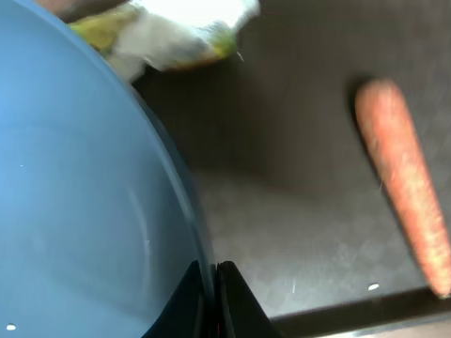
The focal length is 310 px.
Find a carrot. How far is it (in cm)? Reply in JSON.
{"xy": [385, 123], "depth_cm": 18.1}
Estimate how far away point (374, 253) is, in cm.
19.8
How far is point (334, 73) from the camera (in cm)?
21.6
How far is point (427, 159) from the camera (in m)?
0.197
